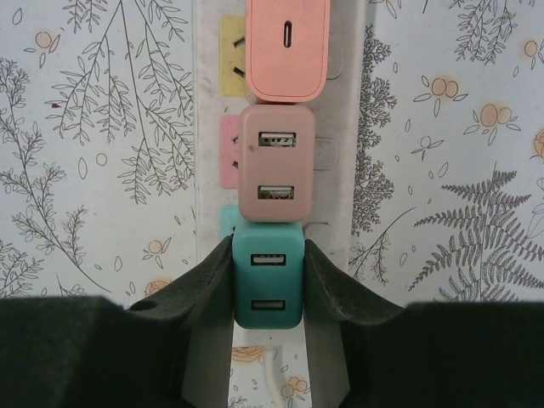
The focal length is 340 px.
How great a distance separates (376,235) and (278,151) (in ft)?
0.381

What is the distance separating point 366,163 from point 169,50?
0.124 meters

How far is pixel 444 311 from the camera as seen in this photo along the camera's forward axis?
34 millimetres

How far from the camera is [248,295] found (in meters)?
0.120

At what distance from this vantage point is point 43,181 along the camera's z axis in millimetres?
177

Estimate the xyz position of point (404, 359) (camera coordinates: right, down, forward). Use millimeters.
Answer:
(14, 17, 35)

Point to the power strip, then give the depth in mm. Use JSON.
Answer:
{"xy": [348, 102], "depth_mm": 157}

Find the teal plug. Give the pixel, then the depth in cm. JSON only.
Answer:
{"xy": [268, 285], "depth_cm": 12.0}

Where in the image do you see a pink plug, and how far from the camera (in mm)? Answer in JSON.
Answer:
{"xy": [287, 47], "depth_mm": 109}

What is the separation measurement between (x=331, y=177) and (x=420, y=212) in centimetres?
7.7

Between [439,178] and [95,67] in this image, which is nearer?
[95,67]

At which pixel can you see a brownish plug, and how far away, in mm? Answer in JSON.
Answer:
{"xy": [277, 161], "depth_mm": 114}

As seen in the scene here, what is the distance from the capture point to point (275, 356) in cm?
21.4

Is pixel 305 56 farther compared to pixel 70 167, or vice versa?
pixel 70 167

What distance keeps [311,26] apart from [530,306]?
0.334ft

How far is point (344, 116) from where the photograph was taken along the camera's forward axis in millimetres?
158

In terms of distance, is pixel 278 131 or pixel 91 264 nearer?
pixel 278 131

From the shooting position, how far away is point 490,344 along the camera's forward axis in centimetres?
3.2

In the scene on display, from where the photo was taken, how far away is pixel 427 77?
0.619 feet

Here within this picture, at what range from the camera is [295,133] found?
11.4cm

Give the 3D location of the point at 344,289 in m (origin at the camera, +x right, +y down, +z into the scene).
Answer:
(0.019, 0.023, 0.087)
